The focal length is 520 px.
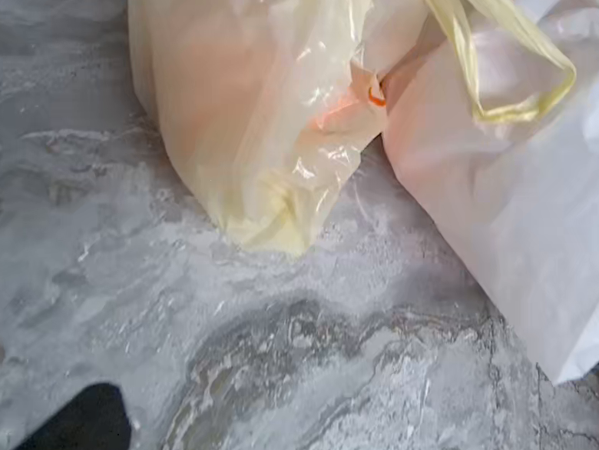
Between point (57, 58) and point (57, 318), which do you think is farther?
point (57, 58)

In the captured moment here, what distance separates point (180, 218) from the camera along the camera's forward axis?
313 millimetres

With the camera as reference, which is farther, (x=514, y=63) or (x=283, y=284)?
(x=283, y=284)

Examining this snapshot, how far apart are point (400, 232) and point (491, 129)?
0.127 metres

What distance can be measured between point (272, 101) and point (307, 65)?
2.1 centimetres

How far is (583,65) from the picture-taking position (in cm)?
21.7

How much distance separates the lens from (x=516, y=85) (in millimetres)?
240

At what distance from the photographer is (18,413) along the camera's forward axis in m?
0.267

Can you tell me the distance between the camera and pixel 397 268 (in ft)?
1.155

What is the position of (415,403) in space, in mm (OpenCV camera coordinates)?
(73, 99, 329)

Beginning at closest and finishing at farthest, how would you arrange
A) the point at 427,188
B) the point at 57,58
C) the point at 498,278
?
the point at 498,278, the point at 427,188, the point at 57,58

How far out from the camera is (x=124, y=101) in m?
0.321

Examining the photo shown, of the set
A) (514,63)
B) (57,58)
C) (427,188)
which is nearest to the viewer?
(514,63)

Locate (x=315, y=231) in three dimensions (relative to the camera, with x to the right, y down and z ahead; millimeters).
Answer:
(11, 2, 311)

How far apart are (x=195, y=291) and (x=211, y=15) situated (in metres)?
0.144

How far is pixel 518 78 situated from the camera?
0.239m

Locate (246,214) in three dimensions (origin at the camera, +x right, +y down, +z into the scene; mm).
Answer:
(-24, -7, 270)

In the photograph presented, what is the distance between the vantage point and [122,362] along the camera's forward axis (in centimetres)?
28.5

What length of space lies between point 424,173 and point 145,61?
160 millimetres

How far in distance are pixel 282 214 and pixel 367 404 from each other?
115mm

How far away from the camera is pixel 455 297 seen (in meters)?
0.362

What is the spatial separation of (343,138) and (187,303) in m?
0.120

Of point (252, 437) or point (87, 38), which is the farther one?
point (87, 38)
